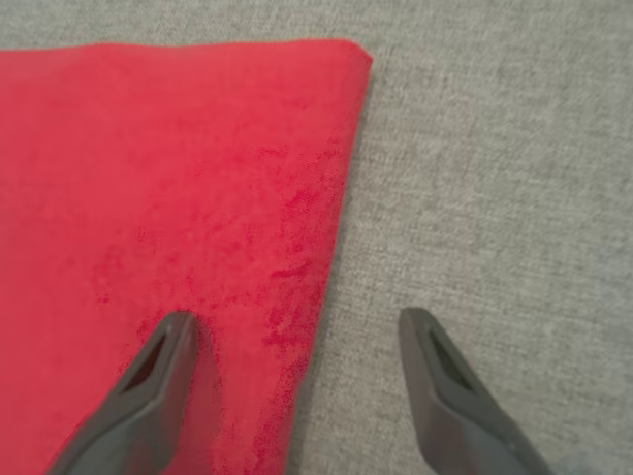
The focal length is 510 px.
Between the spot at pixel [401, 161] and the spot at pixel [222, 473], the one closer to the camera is the spot at pixel [222, 473].
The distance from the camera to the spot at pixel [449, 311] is 0.109 m.
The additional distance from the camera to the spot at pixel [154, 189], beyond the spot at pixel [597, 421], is 0.027 m.
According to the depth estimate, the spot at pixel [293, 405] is 0.109 m from the camera.
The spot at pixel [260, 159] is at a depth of 0.120 m.
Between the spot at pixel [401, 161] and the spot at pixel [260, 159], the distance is 0.033 m.
